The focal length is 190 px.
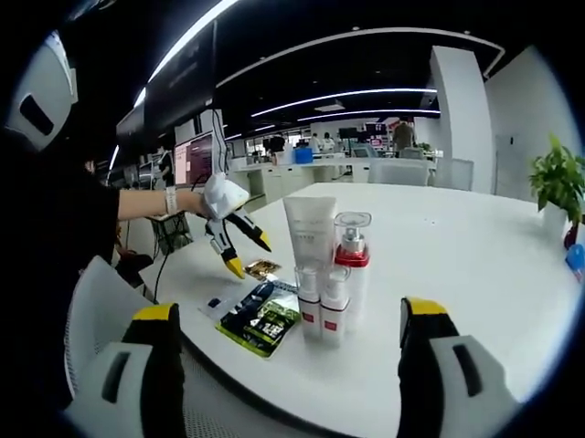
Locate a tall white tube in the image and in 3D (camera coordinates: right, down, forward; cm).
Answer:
(309, 230), at (2.0, 1.3, 20.9)

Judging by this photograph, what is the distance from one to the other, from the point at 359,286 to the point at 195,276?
37.7 cm

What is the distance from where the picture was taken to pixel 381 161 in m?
1.22

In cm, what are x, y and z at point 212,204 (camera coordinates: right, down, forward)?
(-14.1, -2.5, 32.5)

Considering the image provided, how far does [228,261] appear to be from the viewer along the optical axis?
349 mm

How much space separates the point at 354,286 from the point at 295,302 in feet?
0.47

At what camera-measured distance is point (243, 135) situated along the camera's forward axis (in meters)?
5.17

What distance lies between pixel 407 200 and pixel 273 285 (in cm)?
68.9

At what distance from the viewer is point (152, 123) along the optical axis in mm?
653

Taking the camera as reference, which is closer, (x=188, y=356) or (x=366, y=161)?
(x=188, y=356)

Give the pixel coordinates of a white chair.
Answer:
(91, 306)

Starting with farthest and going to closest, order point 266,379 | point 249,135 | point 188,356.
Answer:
point 249,135
point 188,356
point 266,379

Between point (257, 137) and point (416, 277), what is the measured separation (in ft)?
18.54

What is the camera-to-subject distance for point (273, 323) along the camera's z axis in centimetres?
26.0

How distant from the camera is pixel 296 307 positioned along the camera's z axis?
11.34 inches

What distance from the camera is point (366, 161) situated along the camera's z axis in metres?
2.36

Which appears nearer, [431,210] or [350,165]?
[431,210]

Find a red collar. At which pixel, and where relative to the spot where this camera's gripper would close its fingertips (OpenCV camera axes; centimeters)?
(353, 260), offset (5.2, -1.3, 5.8)

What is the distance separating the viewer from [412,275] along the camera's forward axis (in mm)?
308

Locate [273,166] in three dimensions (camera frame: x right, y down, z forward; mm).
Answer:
(-285, -854, 3052)

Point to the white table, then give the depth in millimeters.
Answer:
[439,265], 310 millimeters
